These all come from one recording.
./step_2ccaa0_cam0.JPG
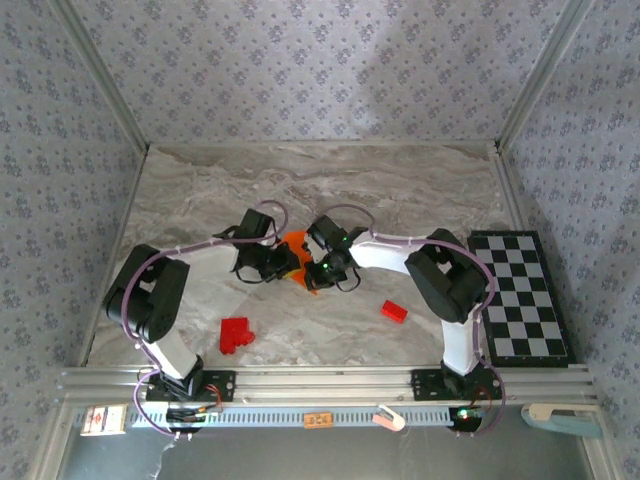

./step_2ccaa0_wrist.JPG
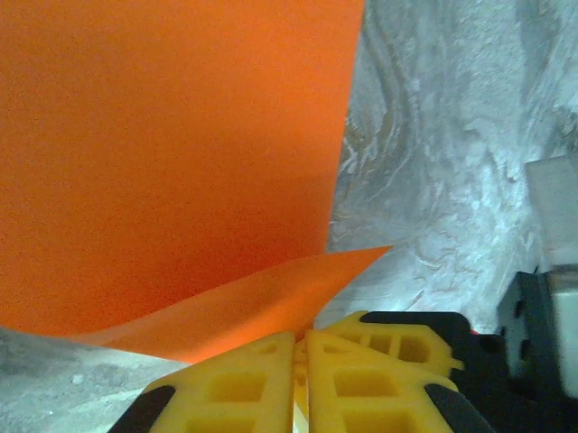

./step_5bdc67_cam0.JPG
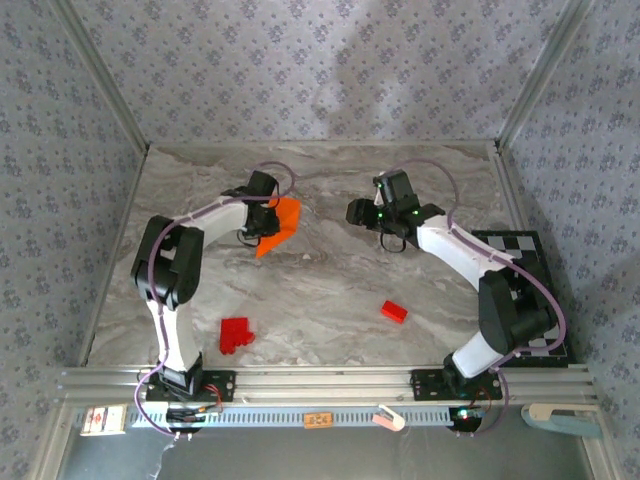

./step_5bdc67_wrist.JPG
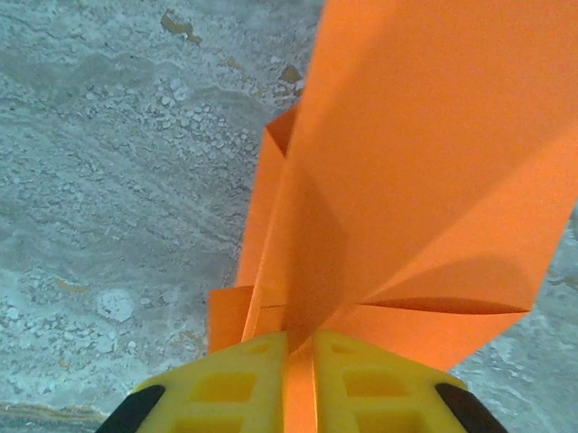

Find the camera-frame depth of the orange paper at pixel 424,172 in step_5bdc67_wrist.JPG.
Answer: About 0.088 m.
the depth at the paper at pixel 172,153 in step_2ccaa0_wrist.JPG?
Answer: About 0.080 m.
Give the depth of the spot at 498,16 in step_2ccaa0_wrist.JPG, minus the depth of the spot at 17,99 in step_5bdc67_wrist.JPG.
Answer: 0.062 m.
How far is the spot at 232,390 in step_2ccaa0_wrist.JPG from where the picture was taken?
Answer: About 0.071 m.
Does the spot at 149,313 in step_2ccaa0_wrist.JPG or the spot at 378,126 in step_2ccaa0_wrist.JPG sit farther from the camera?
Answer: The spot at 378,126 in step_2ccaa0_wrist.JPG.
